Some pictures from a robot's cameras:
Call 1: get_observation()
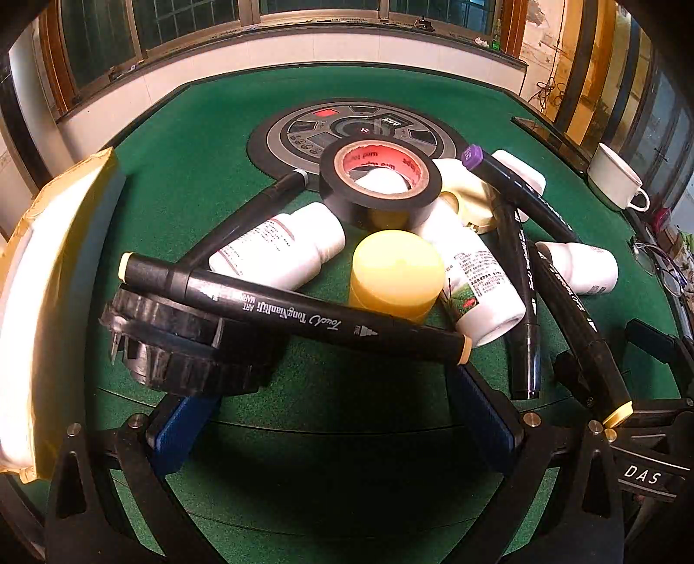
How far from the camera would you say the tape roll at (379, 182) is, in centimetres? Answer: 11.6 cm or so.
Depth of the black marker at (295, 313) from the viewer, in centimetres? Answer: I'd say 7.3 cm.
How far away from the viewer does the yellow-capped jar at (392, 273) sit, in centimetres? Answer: Around 9.8 cm.
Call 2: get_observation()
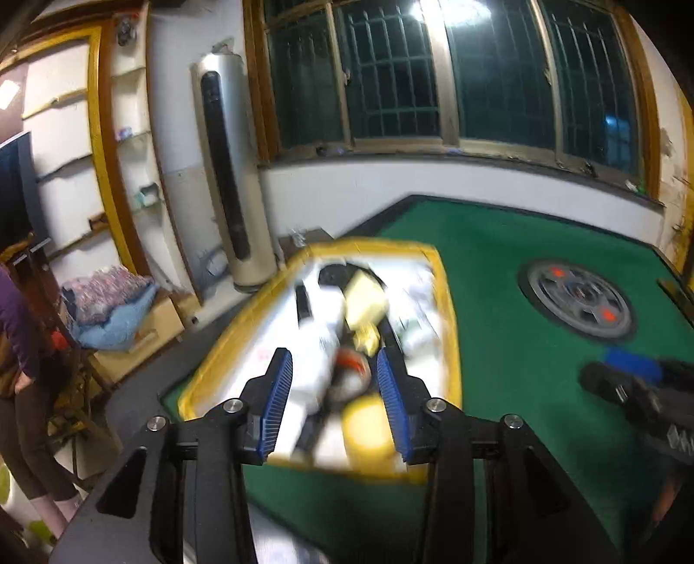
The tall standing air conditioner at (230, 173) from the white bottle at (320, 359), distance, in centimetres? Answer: Close to 179.1 cm.
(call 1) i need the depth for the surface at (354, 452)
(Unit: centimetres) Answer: Looks like 9.3 cm.
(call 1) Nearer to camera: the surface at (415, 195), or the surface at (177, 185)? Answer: Looks like the surface at (415, 195).
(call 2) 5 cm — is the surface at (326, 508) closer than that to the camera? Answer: Nope.
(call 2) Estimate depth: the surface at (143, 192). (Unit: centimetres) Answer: Roughly 141.4 cm from the viewpoint.
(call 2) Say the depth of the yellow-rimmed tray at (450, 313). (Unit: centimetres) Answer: It's 20.8 cm away.
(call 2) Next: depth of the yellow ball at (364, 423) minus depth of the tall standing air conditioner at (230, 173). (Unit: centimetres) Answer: Close to -146.4 cm.
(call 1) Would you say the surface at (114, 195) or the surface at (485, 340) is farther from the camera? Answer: The surface at (114, 195) is the more distant one.
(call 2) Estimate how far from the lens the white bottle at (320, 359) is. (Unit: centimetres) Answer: Roughly 17.0 cm from the viewpoint.
